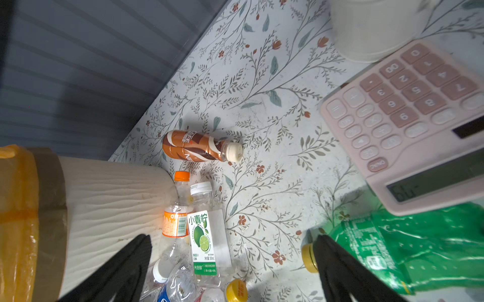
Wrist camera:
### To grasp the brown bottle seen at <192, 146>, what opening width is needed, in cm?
Roughly 4.8 cm.

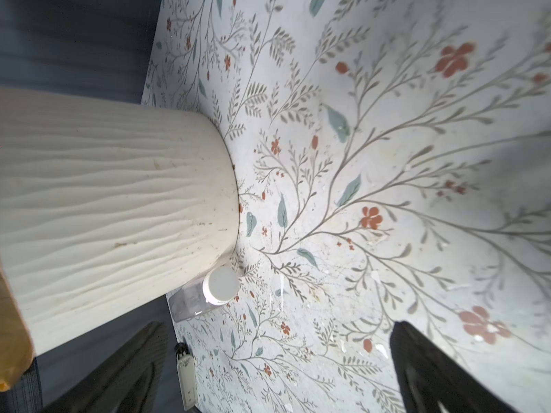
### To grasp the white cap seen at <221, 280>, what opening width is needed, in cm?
Roughly 4.1 cm.

